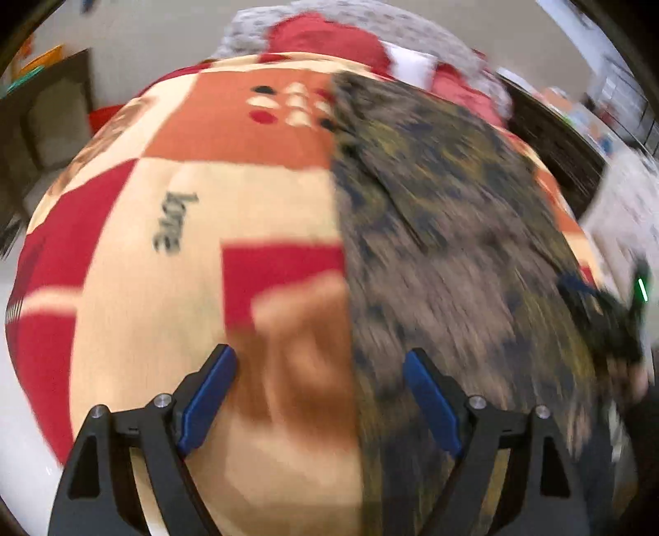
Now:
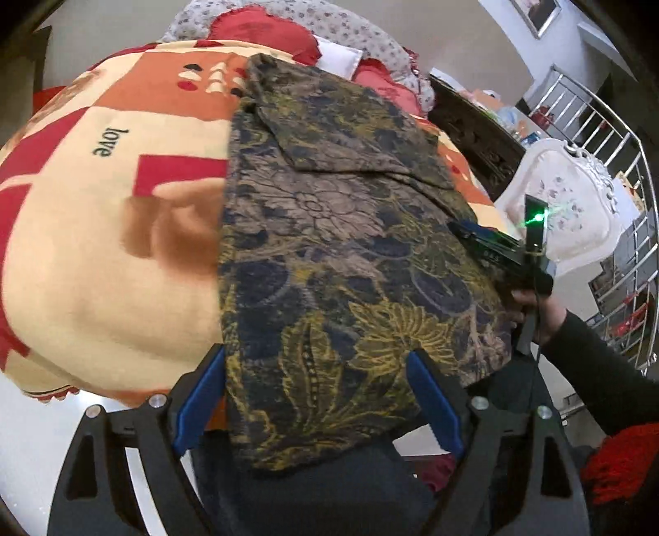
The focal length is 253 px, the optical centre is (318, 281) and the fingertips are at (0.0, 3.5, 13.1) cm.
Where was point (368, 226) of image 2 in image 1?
[498, 322]
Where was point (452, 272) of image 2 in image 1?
[563, 361]
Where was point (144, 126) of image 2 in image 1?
[217, 186]
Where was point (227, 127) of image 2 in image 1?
[328, 182]
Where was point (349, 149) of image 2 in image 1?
[467, 203]
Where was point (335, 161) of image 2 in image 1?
[459, 227]
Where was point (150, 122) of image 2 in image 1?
[224, 179]
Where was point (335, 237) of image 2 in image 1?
[470, 350]
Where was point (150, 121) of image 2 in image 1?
[224, 177]
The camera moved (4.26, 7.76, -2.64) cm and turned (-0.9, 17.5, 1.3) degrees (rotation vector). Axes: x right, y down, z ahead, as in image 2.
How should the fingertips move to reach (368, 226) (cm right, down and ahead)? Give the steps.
Match in image 1: (498, 322)
Lens distortion: too large to triangulate
Depth by eye ≈ 22.1 cm
Right of the camera ≈ 4.5 cm
Down from the camera ≈ -5.0 cm
From the fingertips = (right, down, depth) - fingertips = (4.5, -5.0, 22.1) - (0.0, 3.5, 13.1) = (4.5, -8.5, 9.0) cm
Between the fingers? no
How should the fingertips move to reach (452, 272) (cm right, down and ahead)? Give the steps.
Match in image 1: (563, 361)
Lens distortion: too large to triangulate
Depth by eye ≈ 23.3 cm
Right of the camera ≈ 13.7 cm
Down from the camera ≈ -1.0 cm
From the fingertips = (right, down, depth) - fingertips = (13.7, -1.0, 23.3) - (0.0, 3.5, 13.1) = (13.7, -4.5, 10.2) cm
Between the fingers? no
